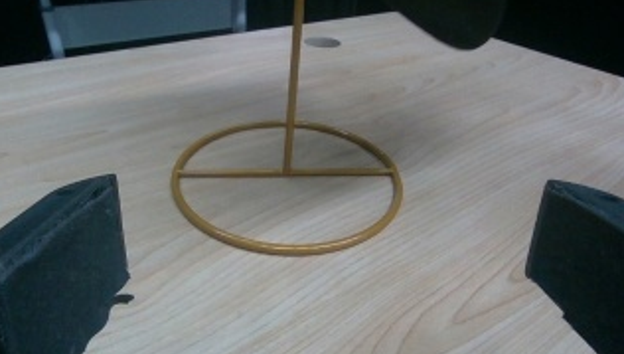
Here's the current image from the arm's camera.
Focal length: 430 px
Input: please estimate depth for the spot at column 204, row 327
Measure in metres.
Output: It's roughly 0.196 m from the lens.
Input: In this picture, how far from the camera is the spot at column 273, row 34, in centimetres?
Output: I'd say 60.2 cm.
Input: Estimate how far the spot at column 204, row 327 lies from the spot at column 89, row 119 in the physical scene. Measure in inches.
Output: Looks like 9.6 in.
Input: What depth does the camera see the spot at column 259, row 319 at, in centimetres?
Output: Estimated at 20.3 cm.
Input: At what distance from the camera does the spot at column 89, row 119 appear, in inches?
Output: Maybe 14.0 in.
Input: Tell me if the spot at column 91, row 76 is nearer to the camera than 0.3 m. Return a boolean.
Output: false
